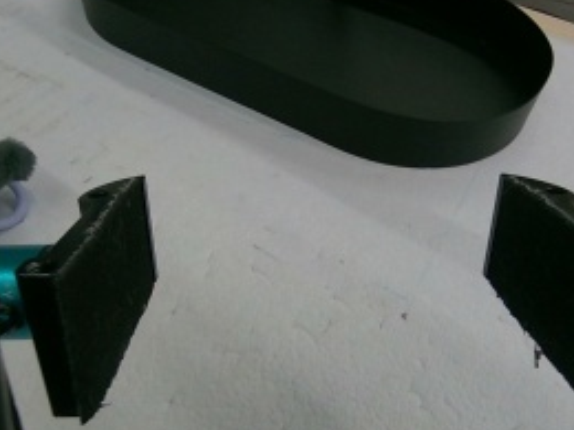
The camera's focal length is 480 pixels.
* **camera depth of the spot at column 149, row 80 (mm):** 265
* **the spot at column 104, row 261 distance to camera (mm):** 88
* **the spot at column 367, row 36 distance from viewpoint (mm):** 309
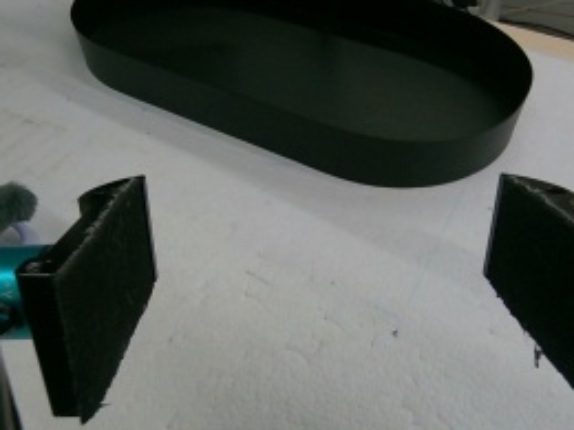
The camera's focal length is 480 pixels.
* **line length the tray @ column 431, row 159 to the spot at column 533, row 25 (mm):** 1769
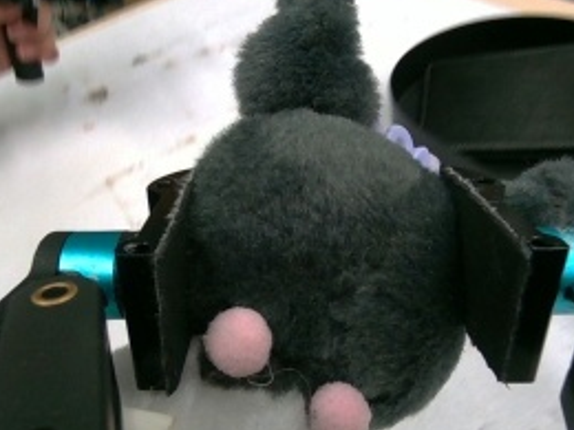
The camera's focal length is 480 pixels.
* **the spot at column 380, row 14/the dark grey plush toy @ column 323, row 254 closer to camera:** dark grey plush toy @ column 323, row 254
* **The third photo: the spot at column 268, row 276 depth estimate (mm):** 94
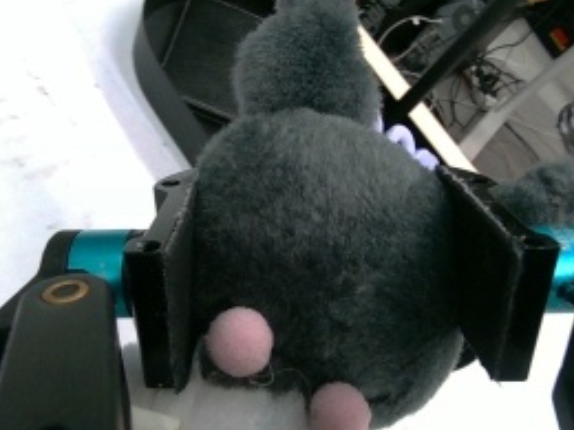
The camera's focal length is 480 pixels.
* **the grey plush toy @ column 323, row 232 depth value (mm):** 94
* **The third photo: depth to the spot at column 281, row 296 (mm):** 94
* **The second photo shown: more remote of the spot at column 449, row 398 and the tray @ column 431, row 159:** tray @ column 431, row 159
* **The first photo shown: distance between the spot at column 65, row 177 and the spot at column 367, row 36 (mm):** 202
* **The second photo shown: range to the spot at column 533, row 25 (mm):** 1683
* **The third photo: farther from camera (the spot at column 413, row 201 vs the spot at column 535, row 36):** spot at column 535, row 36
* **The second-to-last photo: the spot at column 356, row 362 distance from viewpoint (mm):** 93
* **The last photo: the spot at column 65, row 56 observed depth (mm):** 265
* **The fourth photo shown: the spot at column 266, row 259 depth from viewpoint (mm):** 96
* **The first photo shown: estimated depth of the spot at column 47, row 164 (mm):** 219
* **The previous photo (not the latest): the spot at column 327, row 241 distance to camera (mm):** 92
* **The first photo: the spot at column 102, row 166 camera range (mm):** 220
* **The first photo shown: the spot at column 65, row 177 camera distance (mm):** 214
